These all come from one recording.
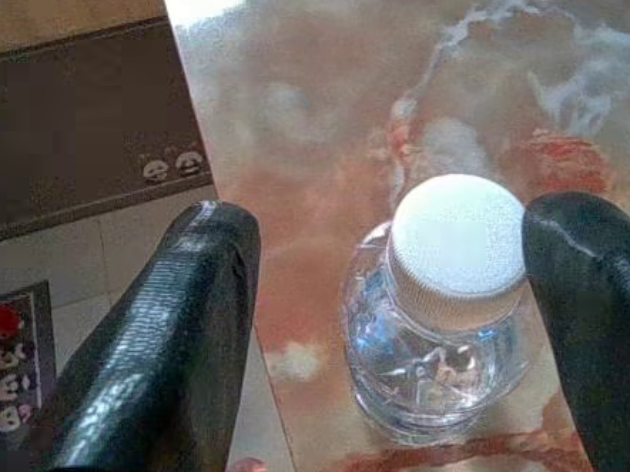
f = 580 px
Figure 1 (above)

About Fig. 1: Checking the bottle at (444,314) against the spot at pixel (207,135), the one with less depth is the bottle at (444,314).
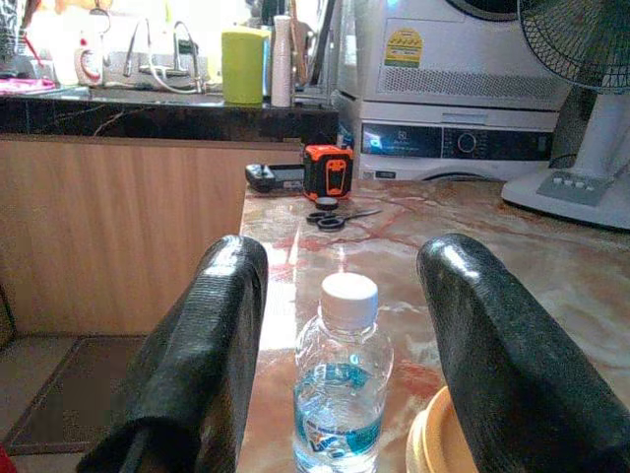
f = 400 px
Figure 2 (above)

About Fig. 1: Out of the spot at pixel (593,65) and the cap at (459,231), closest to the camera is the cap at (459,231).
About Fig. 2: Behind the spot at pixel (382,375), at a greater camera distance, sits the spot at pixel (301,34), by 0.816 meters.
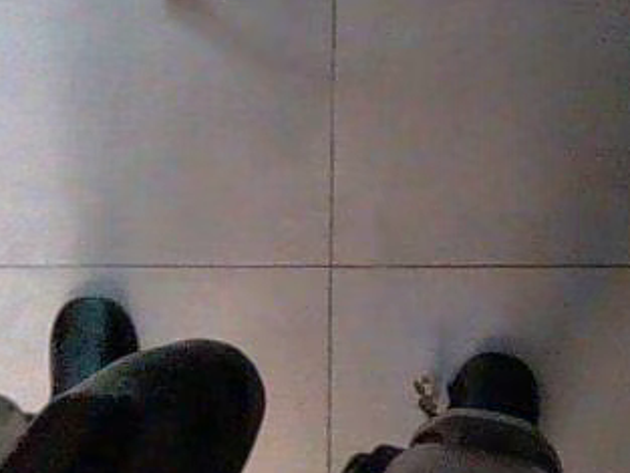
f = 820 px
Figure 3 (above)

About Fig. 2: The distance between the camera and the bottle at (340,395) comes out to 0.212 meters.
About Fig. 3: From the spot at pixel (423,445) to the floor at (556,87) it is 0.484 meters.
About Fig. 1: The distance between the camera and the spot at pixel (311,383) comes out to 0.232 meters.
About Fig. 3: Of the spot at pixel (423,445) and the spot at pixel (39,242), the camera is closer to the spot at pixel (423,445).
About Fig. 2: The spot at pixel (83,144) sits 1.108 meters from the camera.
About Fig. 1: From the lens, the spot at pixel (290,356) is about 0.237 meters away.
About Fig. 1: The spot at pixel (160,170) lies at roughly 1.151 meters from the camera.
